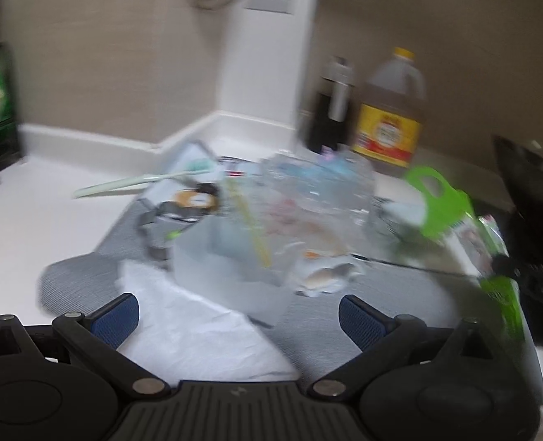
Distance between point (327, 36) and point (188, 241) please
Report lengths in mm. approximately 573 mm
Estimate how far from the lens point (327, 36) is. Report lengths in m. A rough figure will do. approximately 0.58 m
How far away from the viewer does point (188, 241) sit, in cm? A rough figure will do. approximately 25 cm
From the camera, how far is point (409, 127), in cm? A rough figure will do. approximately 54 cm
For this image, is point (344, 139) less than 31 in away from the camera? yes
